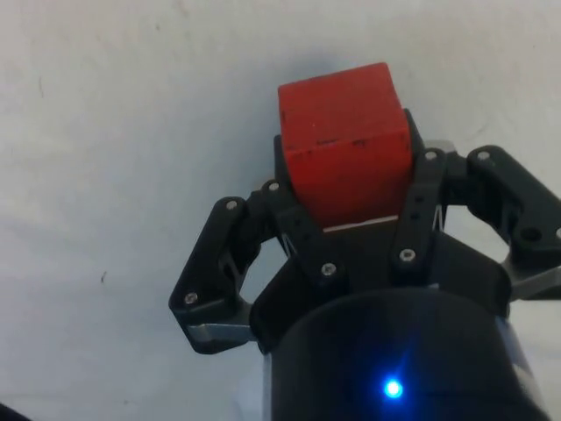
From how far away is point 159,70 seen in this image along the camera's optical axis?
0.307 m

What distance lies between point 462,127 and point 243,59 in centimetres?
14.3

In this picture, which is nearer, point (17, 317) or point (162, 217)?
point (162, 217)

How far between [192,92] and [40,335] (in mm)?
303

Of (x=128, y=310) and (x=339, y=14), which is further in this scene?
(x=128, y=310)

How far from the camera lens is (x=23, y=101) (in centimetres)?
32.0

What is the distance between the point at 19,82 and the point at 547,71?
0.305 meters

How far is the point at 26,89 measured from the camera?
315mm

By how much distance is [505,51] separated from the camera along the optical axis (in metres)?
0.301

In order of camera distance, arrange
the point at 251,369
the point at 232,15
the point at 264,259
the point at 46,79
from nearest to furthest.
the point at 232,15 < the point at 46,79 < the point at 264,259 < the point at 251,369

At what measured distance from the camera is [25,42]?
0.966 feet

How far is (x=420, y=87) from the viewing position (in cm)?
31.6

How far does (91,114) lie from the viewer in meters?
0.327

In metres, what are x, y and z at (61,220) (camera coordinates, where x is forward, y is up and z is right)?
(0.390, 0.000, -0.160)

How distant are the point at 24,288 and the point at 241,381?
231 mm

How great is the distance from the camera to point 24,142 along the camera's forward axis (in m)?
0.341

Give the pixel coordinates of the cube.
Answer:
[344,153]

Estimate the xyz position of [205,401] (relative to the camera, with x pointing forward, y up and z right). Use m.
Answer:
(0.582, -0.197, -0.083)
